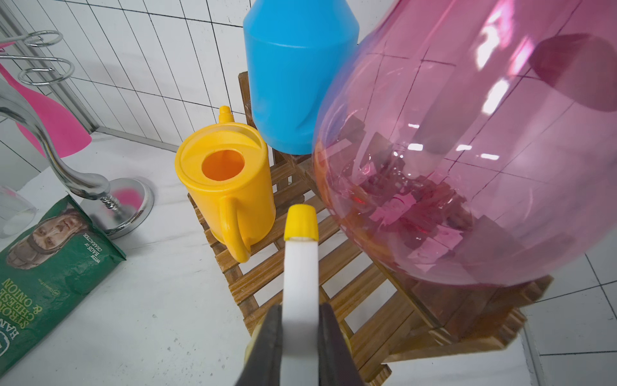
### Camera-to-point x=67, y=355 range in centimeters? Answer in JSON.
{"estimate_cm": 34.0}

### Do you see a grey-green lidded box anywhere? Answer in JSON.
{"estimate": false}

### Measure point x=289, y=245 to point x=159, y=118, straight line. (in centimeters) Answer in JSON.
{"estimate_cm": 66.2}

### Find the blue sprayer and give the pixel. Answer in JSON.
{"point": [293, 84]}

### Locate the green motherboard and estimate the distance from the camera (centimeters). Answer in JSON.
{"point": null, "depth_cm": null}

